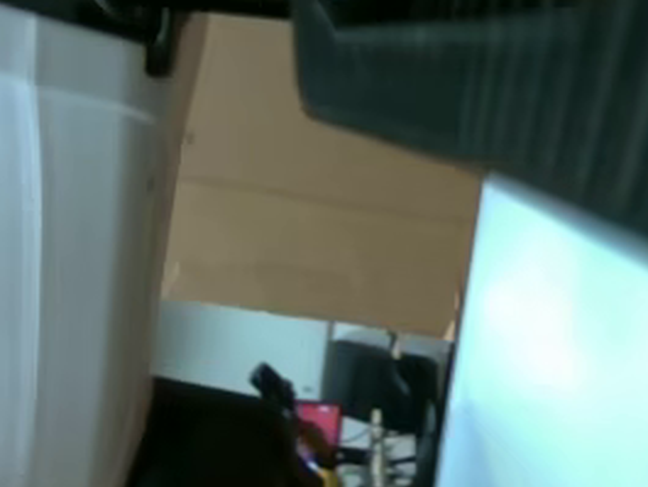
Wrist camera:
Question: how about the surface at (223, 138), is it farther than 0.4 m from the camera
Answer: yep

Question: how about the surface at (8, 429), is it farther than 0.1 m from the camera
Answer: yep

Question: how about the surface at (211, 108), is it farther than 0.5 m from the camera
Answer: yep

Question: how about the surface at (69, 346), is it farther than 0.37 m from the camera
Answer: nope

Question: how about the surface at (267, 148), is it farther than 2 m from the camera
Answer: nope

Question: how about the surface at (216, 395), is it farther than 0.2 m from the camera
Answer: yep

